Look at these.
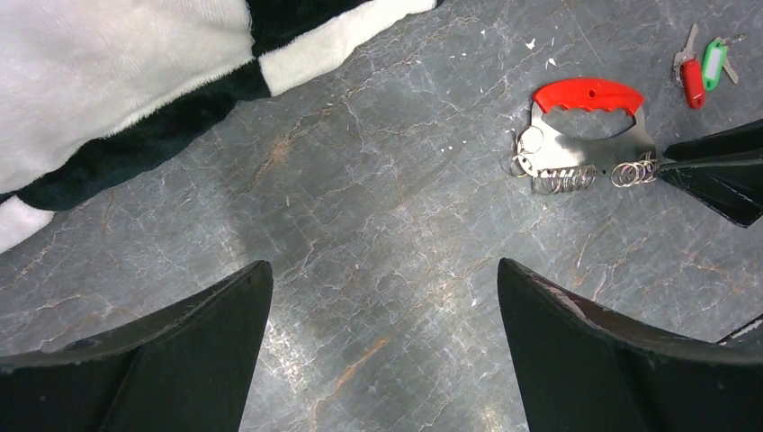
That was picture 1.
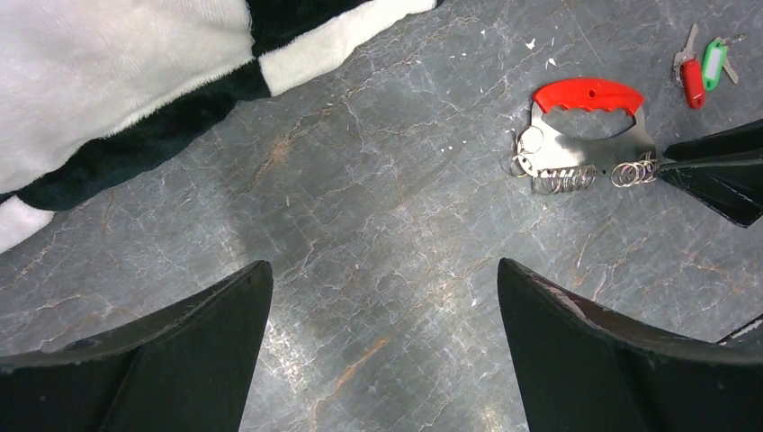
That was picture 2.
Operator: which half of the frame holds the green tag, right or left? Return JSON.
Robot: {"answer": "right"}
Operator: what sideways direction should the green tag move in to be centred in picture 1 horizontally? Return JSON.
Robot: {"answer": "left"}
